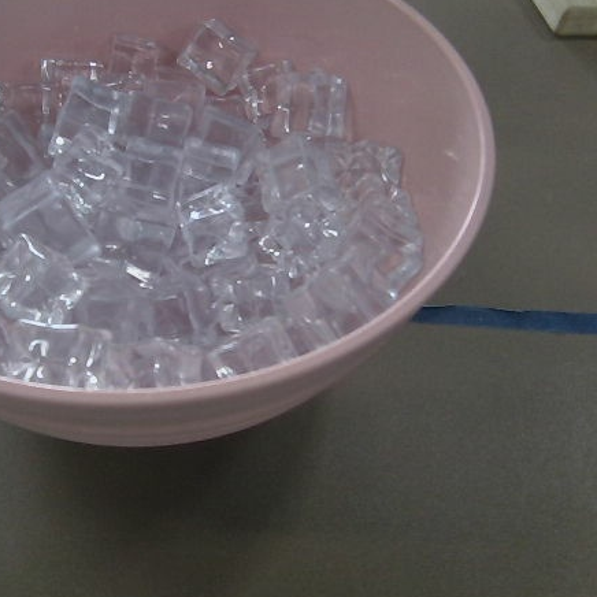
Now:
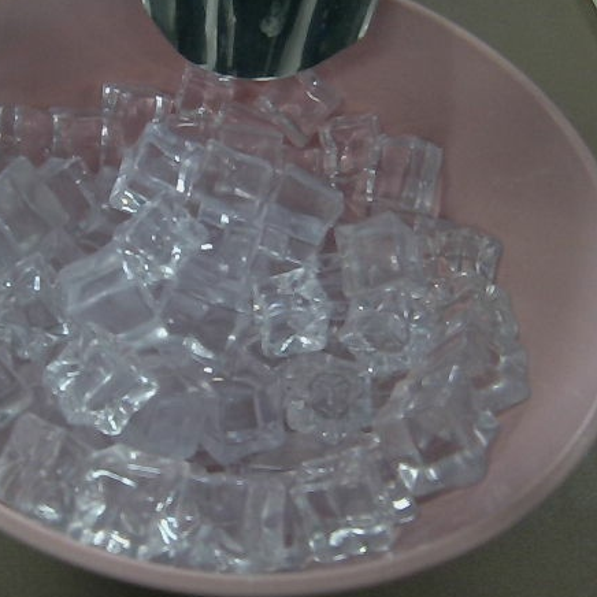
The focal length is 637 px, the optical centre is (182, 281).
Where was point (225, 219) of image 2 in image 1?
[150, 154]
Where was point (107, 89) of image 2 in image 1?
[44, 63]
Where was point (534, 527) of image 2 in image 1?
[468, 415]
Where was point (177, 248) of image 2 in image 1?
[103, 174]
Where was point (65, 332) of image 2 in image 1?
[5, 250]
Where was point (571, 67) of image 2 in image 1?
[491, 23]
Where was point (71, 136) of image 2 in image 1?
[14, 105]
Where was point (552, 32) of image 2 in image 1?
out of view
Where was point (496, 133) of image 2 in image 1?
[386, 56]
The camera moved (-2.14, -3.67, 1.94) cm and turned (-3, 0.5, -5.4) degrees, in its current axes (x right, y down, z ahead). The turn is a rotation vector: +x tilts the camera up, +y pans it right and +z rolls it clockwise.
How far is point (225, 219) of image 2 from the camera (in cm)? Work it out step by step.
Match in image 1: (150, 154)
Lens distortion: small
With the camera's turn undone = (150, 154) rotated by (3, -0.5, 5.4) degrees = (158, 116)
Parallax in y = 116 − 219 = -103 px
Pixels from centre = 116 − 281 = -165 px
Depth = (focal length × move down − pixels from centre × move ahead) / parallax = (637 × (-3.67) − (-165) × 1.94) / (-103) = (-2337.79 − (-320.1)) / (-103) = -2017.69 / (-103) = 19.6 cm
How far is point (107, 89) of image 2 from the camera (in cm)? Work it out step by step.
Match in image 1: (44, 63)
Lens distortion: small
With the camera's turn undone = (44, 63) rotated by (3, -0.5, 5.4) degrees = (59, 12)
Parallax in y = 12 − 89 = -77 px
Pixels from centre = 12 − 281 = -269 px
Depth = (focal length × move down − pixels from centre × move ahead) / parallax = (637 × (-3.67) − (-269) × 1.94) / (-77) = (-2337.79 − (-521.86)) / (-77) = -1815.93 / (-77) = 23.6 cm
